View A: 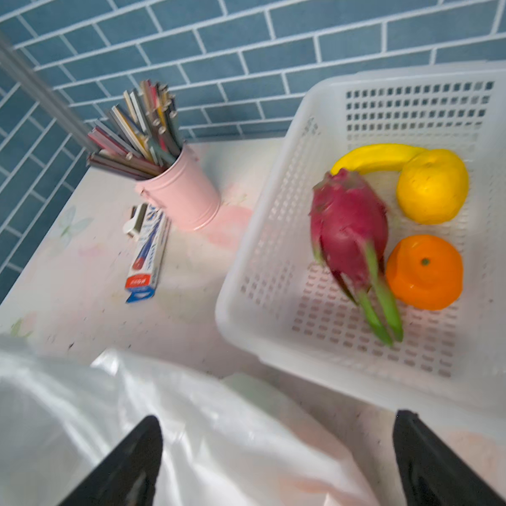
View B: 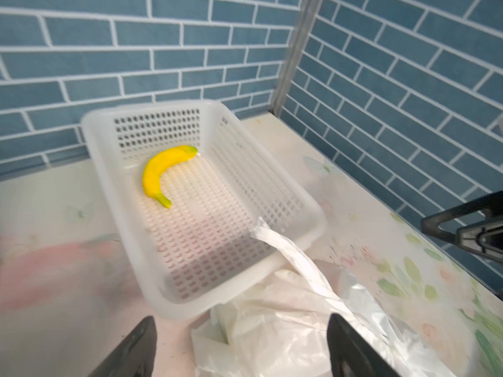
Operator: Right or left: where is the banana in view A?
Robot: right
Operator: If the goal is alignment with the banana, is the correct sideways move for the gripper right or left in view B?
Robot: left
